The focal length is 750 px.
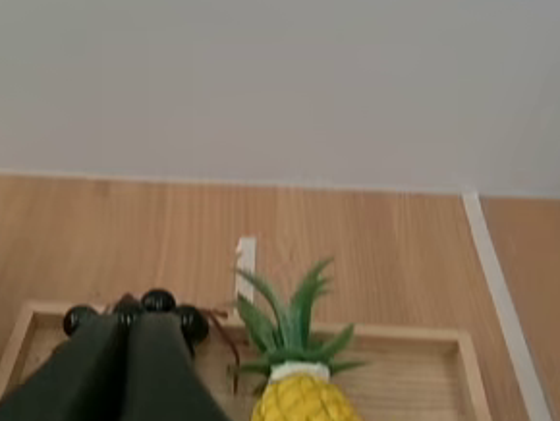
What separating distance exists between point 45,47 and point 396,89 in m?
0.24

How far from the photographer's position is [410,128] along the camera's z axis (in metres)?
0.54

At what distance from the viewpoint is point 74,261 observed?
0.50 metres

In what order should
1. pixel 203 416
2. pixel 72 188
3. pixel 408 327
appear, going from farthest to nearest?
pixel 72 188 → pixel 408 327 → pixel 203 416

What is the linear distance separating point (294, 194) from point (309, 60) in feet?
0.36

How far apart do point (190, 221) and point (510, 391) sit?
234 mm

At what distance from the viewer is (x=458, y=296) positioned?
0.50 metres

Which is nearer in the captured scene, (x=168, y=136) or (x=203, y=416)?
(x=203, y=416)

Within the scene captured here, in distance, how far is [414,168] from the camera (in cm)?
55.9

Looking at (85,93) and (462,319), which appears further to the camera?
(85,93)

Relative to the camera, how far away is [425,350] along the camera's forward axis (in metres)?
0.44

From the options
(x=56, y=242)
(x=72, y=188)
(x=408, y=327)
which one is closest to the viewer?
(x=408, y=327)

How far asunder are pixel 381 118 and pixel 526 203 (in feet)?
0.43

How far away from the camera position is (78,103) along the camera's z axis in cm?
52.0

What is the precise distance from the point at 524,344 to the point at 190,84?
269 mm

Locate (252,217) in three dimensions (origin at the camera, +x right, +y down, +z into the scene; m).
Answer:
(-0.021, 0.004, 0.542)

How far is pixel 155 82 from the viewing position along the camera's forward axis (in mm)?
509

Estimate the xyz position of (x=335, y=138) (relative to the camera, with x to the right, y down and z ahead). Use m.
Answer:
(0.039, -0.053, 0.541)

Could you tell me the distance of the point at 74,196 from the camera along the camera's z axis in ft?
1.80

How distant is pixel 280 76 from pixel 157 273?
0.16 metres

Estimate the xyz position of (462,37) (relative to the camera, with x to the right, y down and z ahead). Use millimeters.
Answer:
(117, -112, 486)

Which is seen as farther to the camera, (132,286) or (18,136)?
(18,136)

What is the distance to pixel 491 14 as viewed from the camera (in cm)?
47.5
